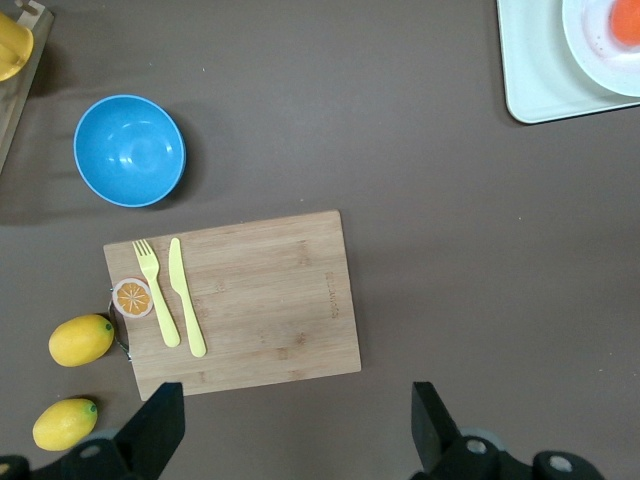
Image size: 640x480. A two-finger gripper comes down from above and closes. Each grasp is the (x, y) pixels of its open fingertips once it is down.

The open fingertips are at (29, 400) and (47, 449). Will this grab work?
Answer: No

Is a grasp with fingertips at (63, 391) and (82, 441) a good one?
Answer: Yes

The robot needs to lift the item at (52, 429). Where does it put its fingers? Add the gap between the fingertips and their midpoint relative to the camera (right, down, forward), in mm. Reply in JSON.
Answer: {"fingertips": [[57, 395], [81, 438]], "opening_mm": 74, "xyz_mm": [-367, 250, 556]}

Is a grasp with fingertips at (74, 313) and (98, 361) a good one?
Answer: Yes

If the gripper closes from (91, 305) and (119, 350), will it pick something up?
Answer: No

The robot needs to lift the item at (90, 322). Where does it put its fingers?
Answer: [[67, 312], [105, 361]]

